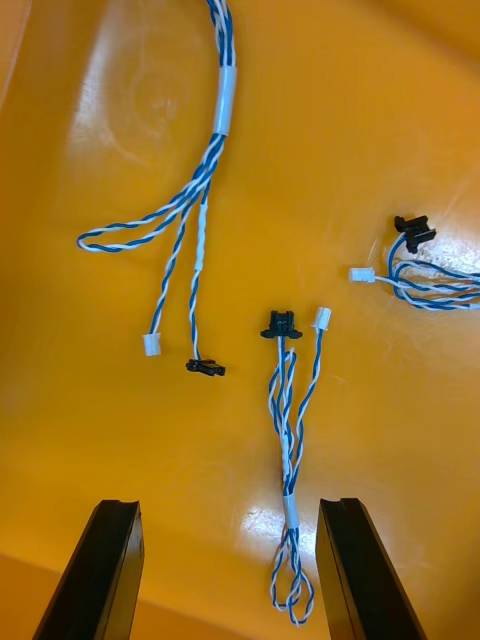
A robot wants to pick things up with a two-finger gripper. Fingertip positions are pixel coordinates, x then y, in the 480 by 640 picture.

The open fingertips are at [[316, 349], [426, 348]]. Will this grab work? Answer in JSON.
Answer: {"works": false, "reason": "misses"}

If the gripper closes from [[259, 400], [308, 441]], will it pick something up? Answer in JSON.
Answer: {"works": false, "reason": "slips"}

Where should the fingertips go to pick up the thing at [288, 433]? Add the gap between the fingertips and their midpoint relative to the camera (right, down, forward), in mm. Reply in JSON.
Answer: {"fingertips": [[232, 426], [336, 422]], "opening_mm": 43, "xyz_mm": [22, 43, 163]}

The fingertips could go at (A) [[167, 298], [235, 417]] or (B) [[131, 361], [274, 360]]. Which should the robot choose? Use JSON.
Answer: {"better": "A", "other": "blocked"}

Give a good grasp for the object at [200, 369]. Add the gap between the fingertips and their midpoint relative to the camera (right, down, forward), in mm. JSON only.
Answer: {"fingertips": [[194, 390], [219, 329]], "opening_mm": 28, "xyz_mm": [-10, 16, 154]}

